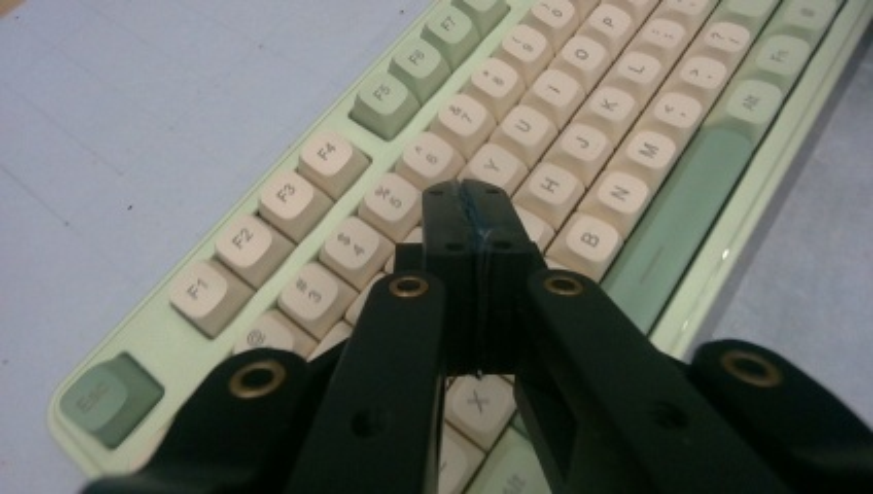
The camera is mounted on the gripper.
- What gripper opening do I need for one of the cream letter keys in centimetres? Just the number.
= 1.5
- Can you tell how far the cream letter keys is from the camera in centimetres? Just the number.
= 14.0
